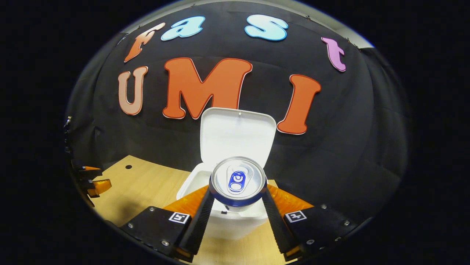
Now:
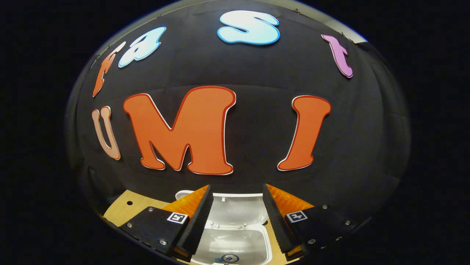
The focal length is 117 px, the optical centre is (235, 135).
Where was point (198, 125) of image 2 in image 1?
[223, 81]
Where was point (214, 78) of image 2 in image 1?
[240, 55]
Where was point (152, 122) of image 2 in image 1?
[187, 76]
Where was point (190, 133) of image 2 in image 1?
[215, 86]
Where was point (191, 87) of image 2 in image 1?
[224, 58]
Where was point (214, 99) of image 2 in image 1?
[238, 66]
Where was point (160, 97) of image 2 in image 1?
[198, 62]
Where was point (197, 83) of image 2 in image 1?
[228, 56]
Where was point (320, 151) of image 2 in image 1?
[313, 123]
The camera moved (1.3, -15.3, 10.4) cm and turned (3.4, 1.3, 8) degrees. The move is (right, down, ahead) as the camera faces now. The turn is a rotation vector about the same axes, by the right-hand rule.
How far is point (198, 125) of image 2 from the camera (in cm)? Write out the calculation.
Same point in image 1: (223, 81)
Lens distortion: too large to triangulate
Estimated depth ≈ 27.5 cm
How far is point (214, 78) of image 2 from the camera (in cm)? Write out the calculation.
Same point in image 1: (240, 55)
Lens distortion: too large to triangulate
Estimated depth ≈ 24.3 cm
